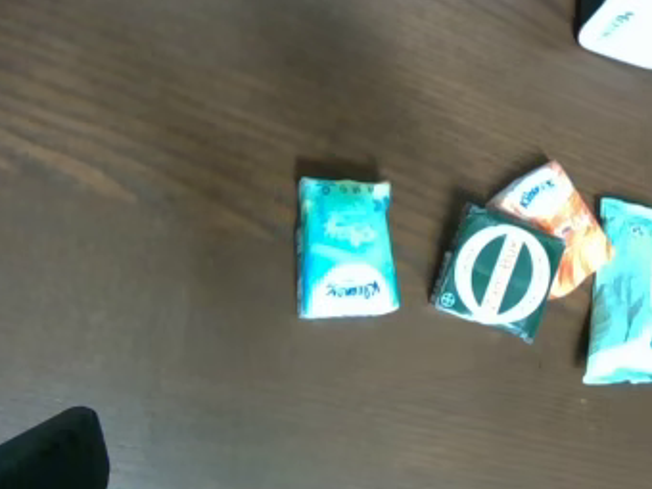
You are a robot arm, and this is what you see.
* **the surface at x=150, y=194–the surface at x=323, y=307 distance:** 11.2 cm
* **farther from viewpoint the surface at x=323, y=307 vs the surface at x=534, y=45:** the surface at x=534, y=45
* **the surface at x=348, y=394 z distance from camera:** 35.3 cm
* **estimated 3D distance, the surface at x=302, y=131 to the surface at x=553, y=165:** 15.9 cm
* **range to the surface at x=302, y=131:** 37.6 cm
